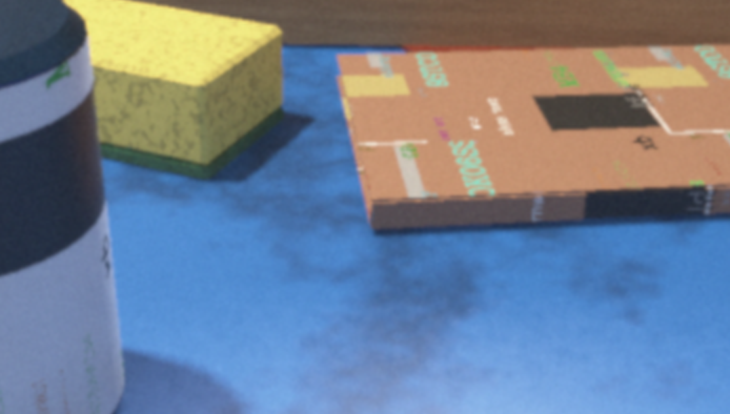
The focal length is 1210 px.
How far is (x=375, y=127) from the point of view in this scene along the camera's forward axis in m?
0.463

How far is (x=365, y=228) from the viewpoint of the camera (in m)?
0.422

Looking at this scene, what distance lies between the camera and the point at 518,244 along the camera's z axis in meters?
0.412

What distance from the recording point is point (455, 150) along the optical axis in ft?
1.463

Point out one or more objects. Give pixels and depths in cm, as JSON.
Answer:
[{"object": "book", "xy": [600, 135], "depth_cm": 45.8}, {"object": "sponge", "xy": [179, 85], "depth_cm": 43.6}]

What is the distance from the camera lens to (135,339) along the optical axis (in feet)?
1.189

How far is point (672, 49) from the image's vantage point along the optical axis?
0.540 metres

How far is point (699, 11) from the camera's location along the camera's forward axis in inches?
22.10

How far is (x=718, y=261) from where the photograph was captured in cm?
40.3
